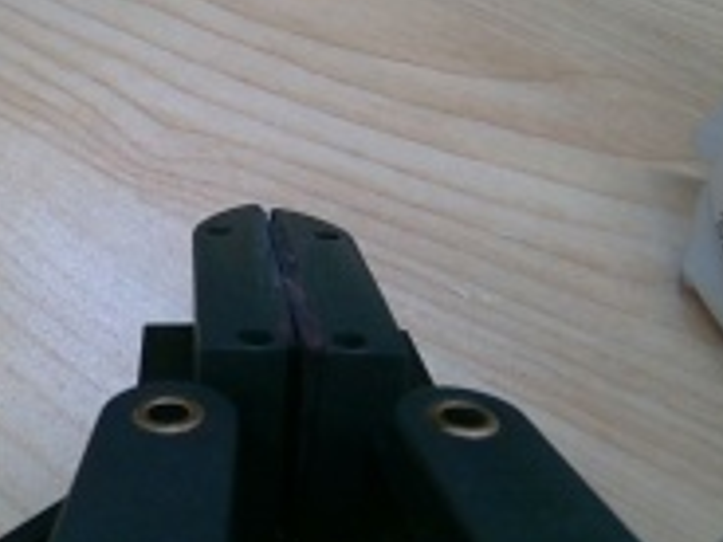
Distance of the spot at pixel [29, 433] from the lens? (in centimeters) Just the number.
11.9

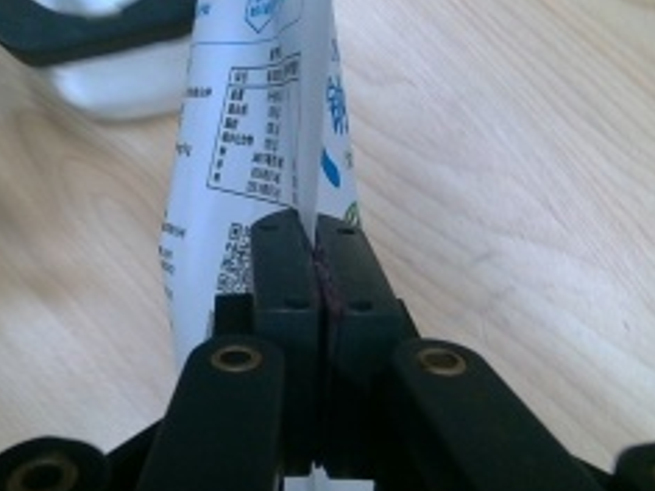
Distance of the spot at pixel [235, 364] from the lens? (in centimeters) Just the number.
7.3

